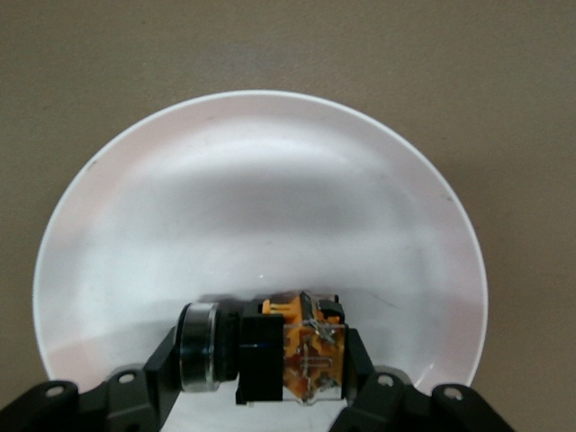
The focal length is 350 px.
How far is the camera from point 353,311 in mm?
155

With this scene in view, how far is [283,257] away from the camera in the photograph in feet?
0.497

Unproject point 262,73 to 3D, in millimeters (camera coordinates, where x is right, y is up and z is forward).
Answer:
(-12, 59, 143)

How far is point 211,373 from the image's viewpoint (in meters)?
0.127

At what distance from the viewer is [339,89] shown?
0.144 m

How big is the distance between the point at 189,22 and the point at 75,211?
0.089m

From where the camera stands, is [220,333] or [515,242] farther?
[515,242]

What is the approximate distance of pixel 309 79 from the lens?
14.3cm

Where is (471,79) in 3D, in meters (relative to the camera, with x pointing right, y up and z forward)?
(0.075, 0.057, 0.143)

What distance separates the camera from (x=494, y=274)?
15.6 cm

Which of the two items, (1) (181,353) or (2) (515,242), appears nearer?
(1) (181,353)

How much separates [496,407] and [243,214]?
0.153 m

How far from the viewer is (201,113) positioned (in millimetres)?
133

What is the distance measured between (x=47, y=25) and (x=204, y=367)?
0.149 metres

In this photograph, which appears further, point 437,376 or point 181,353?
point 437,376

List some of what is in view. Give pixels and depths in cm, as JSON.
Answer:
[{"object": "switch", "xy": [288, 352], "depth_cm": 13.0}]

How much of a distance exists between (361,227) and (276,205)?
3.7 centimetres

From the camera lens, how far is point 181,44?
141 millimetres
